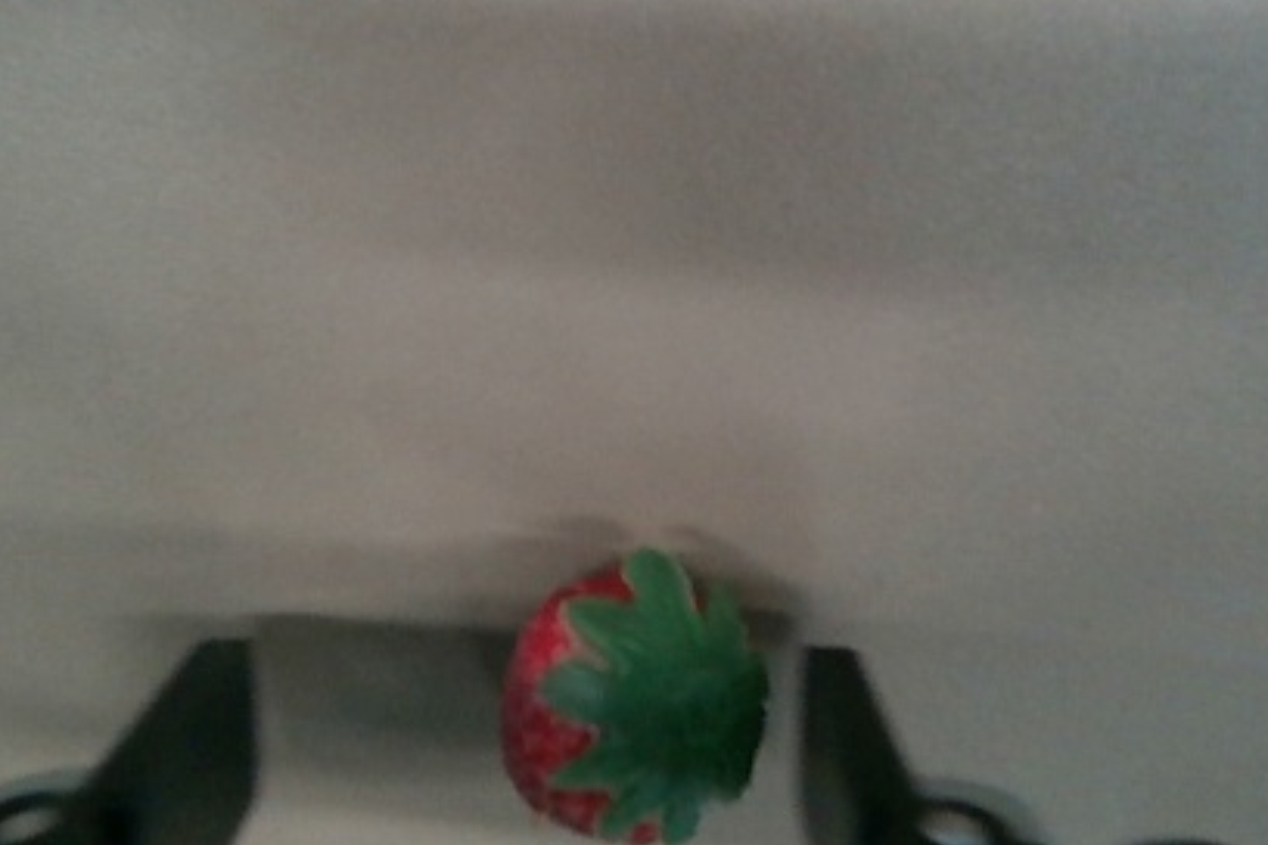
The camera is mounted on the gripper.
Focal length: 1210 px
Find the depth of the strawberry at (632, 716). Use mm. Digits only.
138
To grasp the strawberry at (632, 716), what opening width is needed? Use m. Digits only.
0.03
